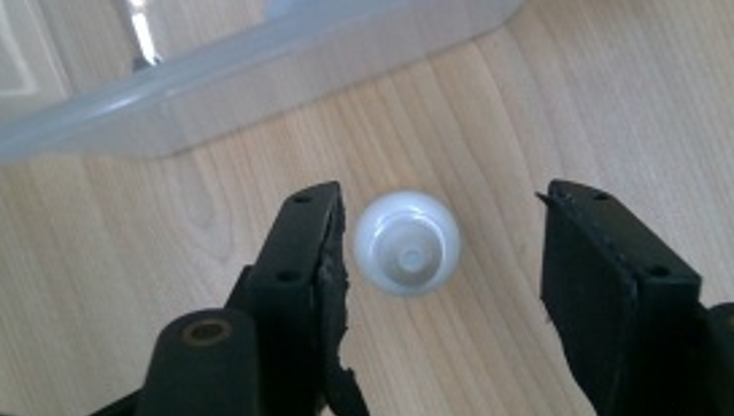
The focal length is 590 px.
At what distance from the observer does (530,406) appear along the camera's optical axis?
217 mm

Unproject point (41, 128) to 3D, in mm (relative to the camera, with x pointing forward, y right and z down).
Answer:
(115, -62, -15)

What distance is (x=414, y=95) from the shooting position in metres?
0.21

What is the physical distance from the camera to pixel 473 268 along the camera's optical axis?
0.21 meters

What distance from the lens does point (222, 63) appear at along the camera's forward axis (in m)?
0.12

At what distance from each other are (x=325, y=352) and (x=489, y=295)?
0.483ft

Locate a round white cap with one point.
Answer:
[408,241]

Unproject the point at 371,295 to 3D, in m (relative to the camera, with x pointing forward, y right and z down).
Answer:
(0.216, 0.002, 0.032)

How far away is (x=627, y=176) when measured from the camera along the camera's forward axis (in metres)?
0.21

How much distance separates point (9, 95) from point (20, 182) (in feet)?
0.10

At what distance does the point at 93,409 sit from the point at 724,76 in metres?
0.26

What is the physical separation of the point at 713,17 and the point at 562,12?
57 mm

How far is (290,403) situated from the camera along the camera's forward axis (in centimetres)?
7.7

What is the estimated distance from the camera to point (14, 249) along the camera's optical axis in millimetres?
220

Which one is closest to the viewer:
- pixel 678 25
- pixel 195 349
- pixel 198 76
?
pixel 195 349

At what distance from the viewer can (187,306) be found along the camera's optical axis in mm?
219

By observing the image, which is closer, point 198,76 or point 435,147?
point 198,76

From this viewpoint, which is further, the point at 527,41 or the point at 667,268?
the point at 527,41
